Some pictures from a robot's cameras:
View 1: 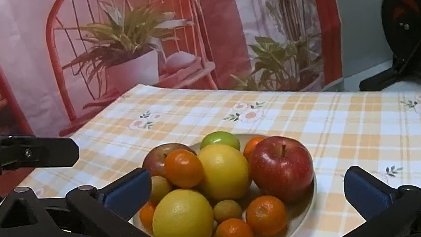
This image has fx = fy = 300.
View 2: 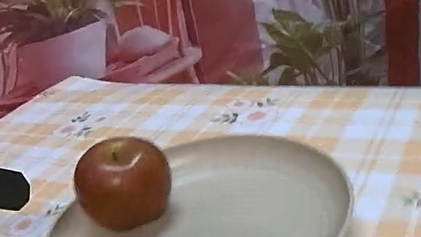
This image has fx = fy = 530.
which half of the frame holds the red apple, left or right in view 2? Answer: Left.
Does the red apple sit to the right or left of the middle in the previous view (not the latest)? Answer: Right.
